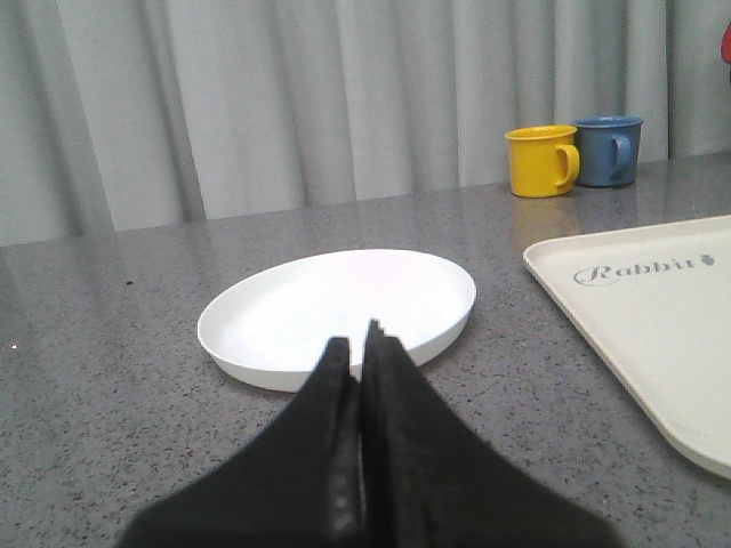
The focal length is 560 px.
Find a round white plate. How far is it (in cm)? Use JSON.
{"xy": [343, 308], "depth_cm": 41.0}
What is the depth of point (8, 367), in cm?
39.3
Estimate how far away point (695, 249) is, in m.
0.421
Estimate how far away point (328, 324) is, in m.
0.389
